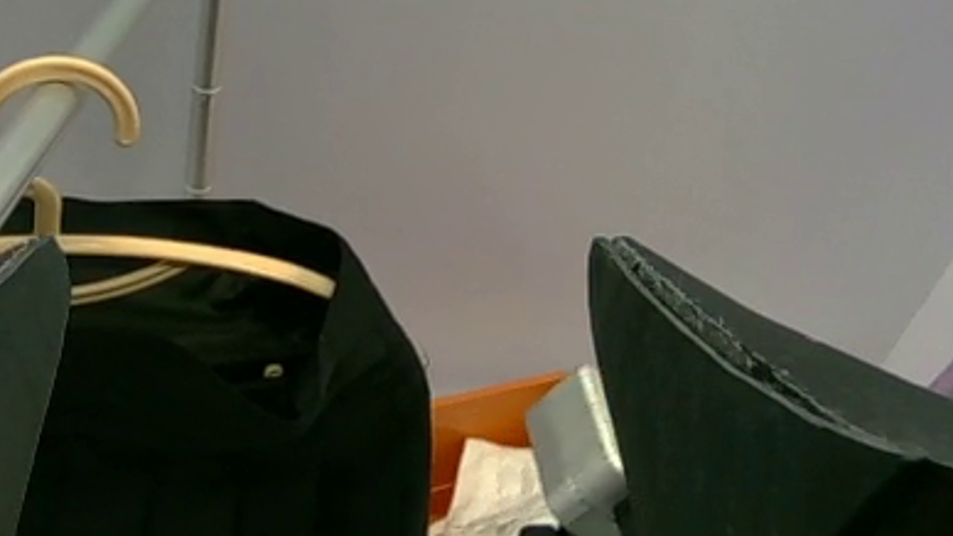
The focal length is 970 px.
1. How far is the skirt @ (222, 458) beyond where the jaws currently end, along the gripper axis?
102 millimetres forward.
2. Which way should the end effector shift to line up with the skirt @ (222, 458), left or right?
I'd say left.
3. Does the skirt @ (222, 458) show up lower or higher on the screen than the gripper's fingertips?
The skirt @ (222, 458) is lower in the photo.
